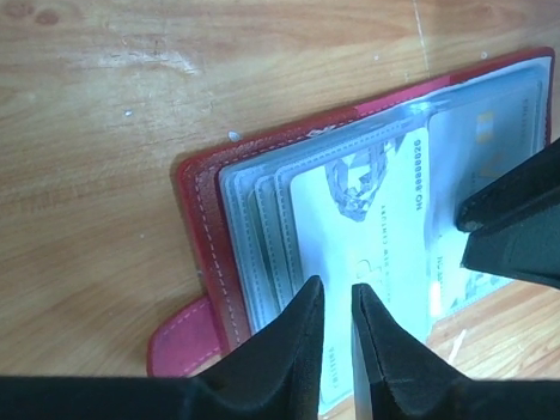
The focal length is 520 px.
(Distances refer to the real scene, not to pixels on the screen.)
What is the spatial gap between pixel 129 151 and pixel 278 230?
0.146 ft

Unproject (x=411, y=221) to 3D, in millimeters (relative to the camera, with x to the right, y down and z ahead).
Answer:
(45, 4, 175)

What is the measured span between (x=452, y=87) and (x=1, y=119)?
0.13 metres

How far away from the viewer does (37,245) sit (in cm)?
12.6

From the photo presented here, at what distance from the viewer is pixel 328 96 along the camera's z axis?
155 mm

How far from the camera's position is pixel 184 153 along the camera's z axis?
0.451ft

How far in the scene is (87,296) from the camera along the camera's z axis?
13.6 cm

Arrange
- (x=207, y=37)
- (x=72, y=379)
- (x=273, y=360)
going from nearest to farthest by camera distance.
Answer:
1. (x=72, y=379)
2. (x=273, y=360)
3. (x=207, y=37)

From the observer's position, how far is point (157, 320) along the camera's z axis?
0.15 metres

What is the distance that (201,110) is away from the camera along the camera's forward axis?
136 mm

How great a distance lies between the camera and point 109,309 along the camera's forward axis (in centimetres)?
14.0

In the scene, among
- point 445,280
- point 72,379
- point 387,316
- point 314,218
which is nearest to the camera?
point 72,379

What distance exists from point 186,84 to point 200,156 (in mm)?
19

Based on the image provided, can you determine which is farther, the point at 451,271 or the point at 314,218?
the point at 451,271

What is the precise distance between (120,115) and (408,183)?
9.1 cm

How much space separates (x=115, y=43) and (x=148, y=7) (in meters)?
0.01

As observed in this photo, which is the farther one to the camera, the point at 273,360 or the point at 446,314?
the point at 446,314

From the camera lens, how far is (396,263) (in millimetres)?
177

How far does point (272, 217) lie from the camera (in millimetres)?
146

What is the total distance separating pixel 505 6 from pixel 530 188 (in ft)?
0.22

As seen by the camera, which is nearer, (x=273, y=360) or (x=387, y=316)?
(x=273, y=360)

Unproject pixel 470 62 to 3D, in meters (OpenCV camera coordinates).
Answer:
(0.070, -0.054, 0.183)

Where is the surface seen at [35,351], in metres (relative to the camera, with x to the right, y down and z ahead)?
(-0.060, 0.035, 0.133)
